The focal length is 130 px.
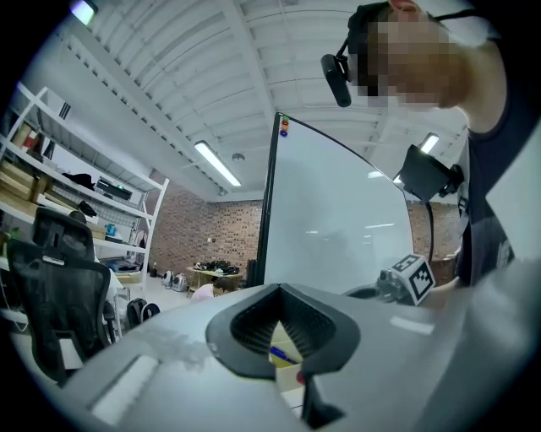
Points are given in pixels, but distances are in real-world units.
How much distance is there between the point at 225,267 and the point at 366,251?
2.592 meters

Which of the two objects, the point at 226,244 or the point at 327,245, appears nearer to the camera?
the point at 327,245

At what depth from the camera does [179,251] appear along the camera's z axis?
319.7 centimetres

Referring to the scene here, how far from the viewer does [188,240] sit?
3.218 meters

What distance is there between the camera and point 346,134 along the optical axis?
1531mm

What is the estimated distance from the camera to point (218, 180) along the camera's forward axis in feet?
9.652

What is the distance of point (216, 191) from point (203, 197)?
40.8cm

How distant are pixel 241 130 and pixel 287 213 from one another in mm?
1913

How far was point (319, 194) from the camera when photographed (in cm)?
39.6

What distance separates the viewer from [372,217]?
1.620 ft

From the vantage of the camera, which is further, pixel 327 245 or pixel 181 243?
pixel 181 243

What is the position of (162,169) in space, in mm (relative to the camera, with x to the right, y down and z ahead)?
(-2156, -967, 1939)

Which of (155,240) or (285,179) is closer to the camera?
(285,179)

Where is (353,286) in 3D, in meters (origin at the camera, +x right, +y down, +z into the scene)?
(0.275, 0.234, 0.368)

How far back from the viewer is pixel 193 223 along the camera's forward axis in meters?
3.339

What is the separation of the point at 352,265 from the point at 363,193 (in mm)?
332

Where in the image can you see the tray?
[286, 337]

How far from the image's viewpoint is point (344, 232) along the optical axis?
40.1 centimetres
